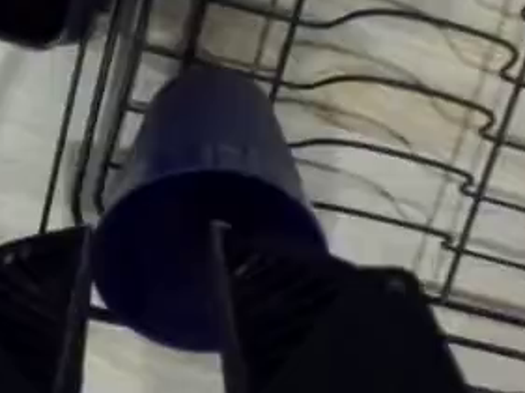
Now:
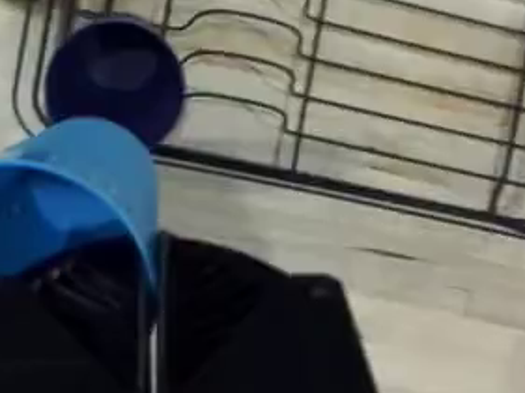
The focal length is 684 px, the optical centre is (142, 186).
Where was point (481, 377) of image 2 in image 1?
out of view
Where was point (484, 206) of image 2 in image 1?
out of view
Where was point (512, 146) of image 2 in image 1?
out of view
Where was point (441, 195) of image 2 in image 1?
out of view
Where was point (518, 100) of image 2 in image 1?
out of view
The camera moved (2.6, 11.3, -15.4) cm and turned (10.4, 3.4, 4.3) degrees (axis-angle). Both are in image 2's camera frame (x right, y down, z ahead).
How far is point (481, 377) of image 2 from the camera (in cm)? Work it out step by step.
In image 1: out of view, so can't triangulate
Estimated depth ~ 51.4 cm
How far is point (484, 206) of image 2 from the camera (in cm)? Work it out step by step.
In image 1: out of view, so can't triangulate
Estimated depth ~ 51.2 cm
